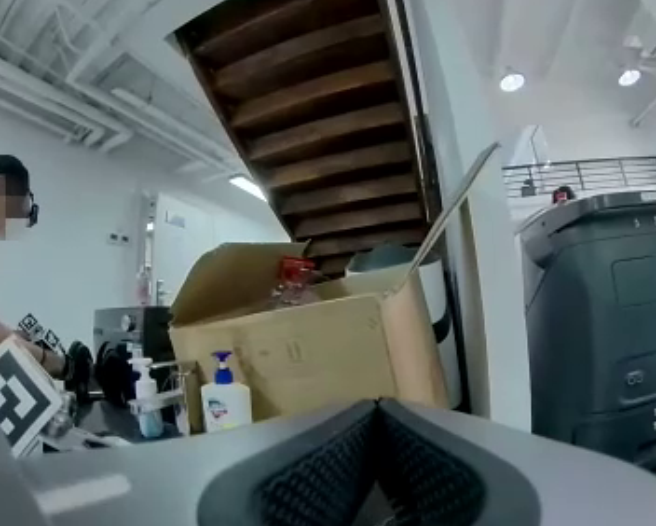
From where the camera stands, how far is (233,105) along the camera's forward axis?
186.3 centimetres

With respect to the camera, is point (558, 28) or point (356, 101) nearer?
point (356, 101)

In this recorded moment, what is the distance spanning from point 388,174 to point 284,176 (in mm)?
813

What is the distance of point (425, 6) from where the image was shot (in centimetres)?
69.9

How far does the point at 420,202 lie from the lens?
2133 mm

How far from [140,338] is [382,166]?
178.2 centimetres

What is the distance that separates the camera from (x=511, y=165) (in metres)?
4.86

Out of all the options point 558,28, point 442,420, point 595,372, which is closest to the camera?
point 442,420

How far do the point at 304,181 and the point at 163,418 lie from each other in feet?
6.19

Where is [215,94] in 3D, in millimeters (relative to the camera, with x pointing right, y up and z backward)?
(-789, 1115, -1726)

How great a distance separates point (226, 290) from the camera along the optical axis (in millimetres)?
745

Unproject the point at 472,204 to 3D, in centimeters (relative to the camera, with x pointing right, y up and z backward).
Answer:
(32.4, 13.6, -57.7)

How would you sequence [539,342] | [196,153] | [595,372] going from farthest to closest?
1. [196,153]
2. [539,342]
3. [595,372]

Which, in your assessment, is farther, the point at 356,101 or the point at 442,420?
the point at 356,101

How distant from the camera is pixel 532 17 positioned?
3.02 metres

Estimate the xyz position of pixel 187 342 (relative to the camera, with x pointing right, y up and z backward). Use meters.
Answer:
(-0.303, -0.166, -0.579)

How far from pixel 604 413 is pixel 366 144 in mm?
1997

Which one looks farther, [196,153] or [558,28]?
[558,28]

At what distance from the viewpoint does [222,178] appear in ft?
10.32

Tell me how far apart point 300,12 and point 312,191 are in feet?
4.32

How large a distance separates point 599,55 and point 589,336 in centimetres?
670.9

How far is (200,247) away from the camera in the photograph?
3.14 meters

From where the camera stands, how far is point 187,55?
1493 mm
